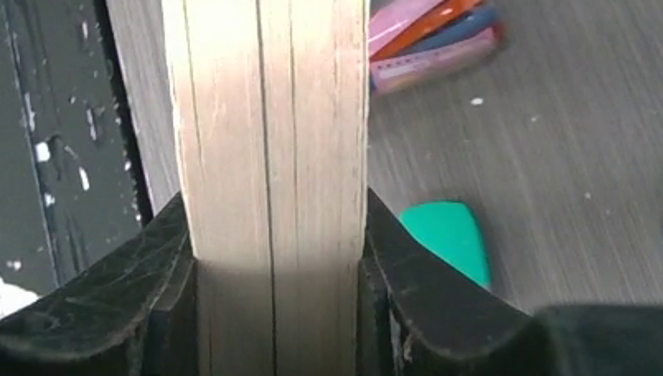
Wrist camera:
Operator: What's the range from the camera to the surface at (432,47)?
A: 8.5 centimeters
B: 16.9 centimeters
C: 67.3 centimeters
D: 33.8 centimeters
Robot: D
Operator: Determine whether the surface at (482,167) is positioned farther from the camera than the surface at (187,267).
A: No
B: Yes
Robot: B
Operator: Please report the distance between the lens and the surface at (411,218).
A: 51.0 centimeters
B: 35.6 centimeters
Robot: B
